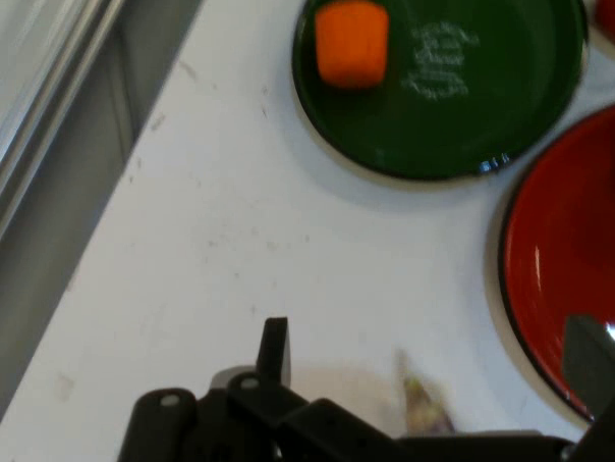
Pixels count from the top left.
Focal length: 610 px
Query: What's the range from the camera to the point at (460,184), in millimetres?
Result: 480mm
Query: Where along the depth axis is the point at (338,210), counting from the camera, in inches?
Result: 19.5in
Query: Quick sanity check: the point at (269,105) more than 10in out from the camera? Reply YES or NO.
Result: YES
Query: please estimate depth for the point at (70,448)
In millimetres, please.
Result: 493mm
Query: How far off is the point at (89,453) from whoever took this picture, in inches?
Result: 19.2in
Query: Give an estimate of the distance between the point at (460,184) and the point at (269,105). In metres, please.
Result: 0.176m
